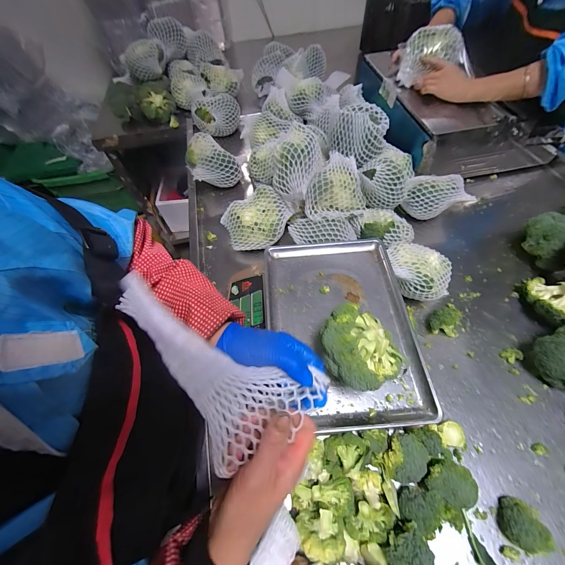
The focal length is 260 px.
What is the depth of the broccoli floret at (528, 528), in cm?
38.5
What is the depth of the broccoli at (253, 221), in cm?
64.9
